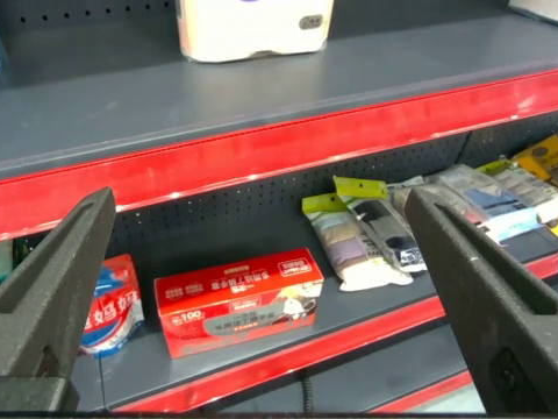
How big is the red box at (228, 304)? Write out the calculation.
Physical span: about 23.0 cm
Edge pixels: (161, 319), (321, 285)
Span in the image = sqrt((321 - 161)^2 + (319 - 285)^2) = 164 px
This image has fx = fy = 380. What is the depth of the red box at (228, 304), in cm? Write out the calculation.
Depth = focal length * physical span / span in the image = 380 * 23.0 / 164 = 53.3 cm
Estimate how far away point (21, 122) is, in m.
0.293
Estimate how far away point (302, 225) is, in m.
0.780
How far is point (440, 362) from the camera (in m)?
0.945
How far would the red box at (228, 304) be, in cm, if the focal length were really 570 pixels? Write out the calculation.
Depth = focal length * physical span / span in the image = 570 * 23.0 / 164 = 79.9 cm
